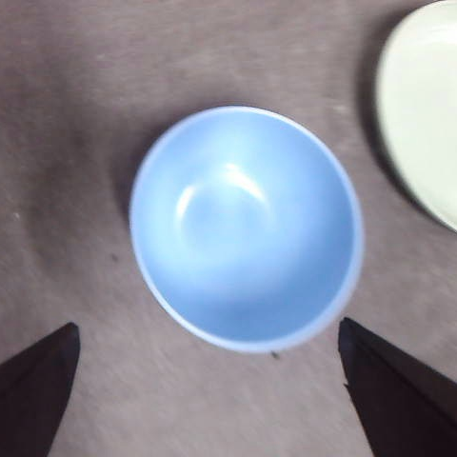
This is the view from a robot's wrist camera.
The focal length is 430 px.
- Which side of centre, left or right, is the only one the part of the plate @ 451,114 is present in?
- Right
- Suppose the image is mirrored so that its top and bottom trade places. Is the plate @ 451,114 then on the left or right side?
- Right
